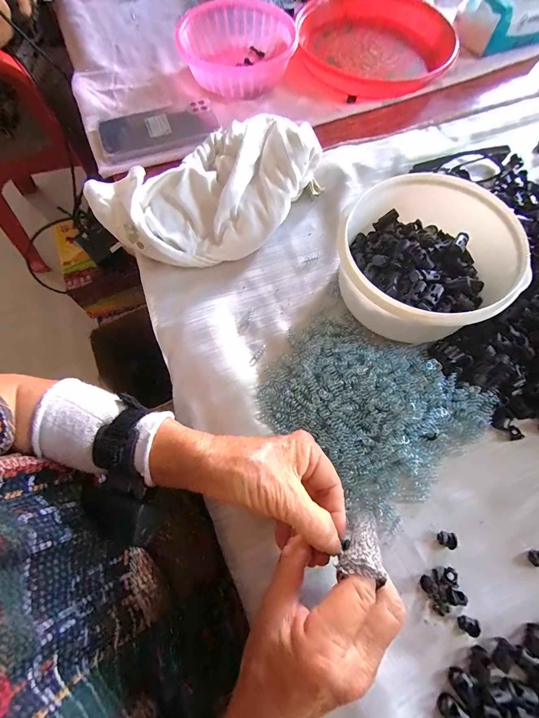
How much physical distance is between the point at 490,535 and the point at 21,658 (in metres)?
0.348

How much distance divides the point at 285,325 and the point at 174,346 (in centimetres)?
12.1

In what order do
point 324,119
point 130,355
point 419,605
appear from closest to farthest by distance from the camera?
point 419,605
point 324,119
point 130,355

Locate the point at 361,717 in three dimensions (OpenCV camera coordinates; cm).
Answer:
(6.7, 25.9, 22.3)

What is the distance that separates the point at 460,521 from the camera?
0.275 meters

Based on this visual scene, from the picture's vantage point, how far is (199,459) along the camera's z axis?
0.215 metres

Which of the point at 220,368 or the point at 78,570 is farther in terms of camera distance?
the point at 220,368

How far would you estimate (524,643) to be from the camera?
0.243 metres

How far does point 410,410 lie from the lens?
0.283m

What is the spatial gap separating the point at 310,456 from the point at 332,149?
0.410 meters

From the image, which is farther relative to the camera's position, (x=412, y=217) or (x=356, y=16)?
(x=356, y=16)

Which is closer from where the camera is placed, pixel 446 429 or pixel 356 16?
pixel 446 429

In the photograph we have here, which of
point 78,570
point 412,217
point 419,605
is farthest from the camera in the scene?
point 412,217

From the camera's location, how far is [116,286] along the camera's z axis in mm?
725

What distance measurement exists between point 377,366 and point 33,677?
12.63 inches

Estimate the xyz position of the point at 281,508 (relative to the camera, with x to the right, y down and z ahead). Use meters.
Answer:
(0.008, 0.097, 0.201)

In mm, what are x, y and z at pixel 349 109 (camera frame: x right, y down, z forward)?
(120, -374, 463)

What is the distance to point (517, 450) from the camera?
0.964 feet

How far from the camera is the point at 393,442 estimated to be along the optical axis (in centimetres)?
27.9

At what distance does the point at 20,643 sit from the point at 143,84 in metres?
0.705

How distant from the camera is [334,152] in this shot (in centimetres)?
41.4

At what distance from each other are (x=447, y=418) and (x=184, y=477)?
24.0 cm

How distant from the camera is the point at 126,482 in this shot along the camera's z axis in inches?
9.29
